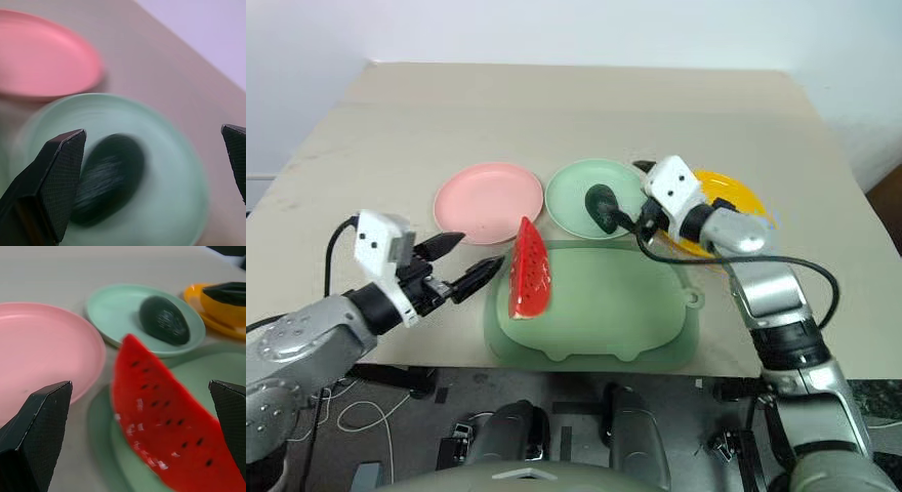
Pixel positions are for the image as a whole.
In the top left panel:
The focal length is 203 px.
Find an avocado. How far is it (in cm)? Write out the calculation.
Position in the image: (105, 178)
Opposite edges: (93, 225), (126, 136)
Span in the image = sqrt((126 - 93)^2 + (225 - 136)^2) = 95 px
Real span ≈ 8.0 cm
Depth = focal length * real span / span in the image = 203 * 8.0 / 95 = 17.1 cm
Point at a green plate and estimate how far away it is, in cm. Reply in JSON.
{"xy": [178, 179], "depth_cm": 23.1}
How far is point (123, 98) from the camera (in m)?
0.27
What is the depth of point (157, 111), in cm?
32.0
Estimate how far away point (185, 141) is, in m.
0.27
